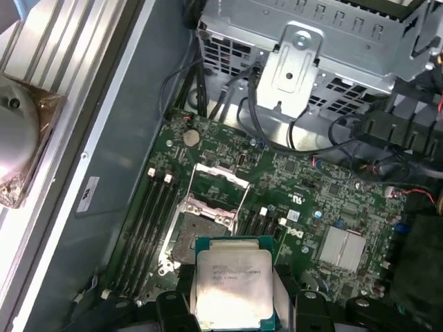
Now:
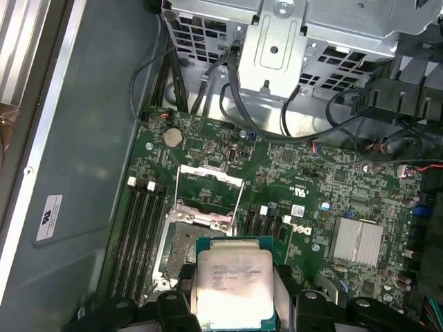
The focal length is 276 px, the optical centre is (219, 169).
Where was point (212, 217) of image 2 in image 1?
[217, 212]
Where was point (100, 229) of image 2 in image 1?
[119, 210]
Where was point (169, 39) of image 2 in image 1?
[198, 51]
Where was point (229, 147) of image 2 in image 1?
[239, 152]
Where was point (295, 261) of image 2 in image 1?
[285, 259]
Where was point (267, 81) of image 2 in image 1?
[280, 102]
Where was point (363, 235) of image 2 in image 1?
[347, 244]
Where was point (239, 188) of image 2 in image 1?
[244, 189]
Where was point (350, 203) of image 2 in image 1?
[340, 215]
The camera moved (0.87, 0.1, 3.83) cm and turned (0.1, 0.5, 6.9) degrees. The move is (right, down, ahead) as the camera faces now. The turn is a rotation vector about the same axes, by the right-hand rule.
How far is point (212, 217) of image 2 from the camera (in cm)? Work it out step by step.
Match in image 1: (217, 212)
Lens distortion: small
Without the rotation = (217, 212) rotated by (-0.1, -0.5, -6.9) degrees = (220, 213)
Disparity in x = 220 - 212 = 8 px, too small to triangulate
Estimated depth: about 28.0 cm
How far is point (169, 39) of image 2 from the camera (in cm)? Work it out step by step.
Match in image 1: (198, 51)
Lens distortion: small
Without the rotation = (198, 51) rotated by (-0.1, -0.5, -6.9) degrees = (182, 55)
Disparity in y = 55 - 39 = 16 px
Pixels from centre = 55 - 169 = -114 px
Depth = (focal length * move down - pixels from centre * move ahead) / disparity = (276 * 0.1 - (-114) * 3.83) / 16 = (27.6 - (-436.62)) / 16 = 464.22 / 16 = 29.0 cm
